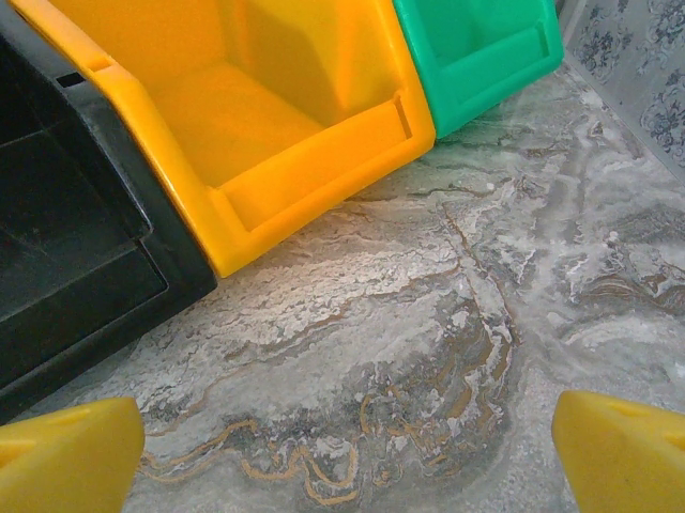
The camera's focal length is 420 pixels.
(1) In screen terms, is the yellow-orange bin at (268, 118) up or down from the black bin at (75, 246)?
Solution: up
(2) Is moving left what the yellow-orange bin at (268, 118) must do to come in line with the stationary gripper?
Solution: nope
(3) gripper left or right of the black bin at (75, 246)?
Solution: right
